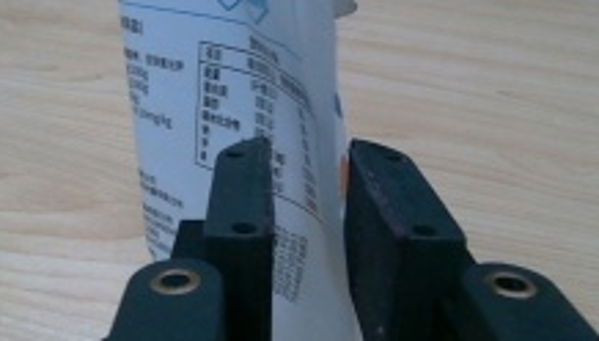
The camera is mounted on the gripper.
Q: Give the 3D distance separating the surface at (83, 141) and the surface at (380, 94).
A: 15.8 centimetres
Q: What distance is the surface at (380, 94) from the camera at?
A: 33.0 centimetres
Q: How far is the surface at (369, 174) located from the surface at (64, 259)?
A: 17.1 centimetres
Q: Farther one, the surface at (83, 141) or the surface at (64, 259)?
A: the surface at (83, 141)
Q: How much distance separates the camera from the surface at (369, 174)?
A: 9.2 centimetres
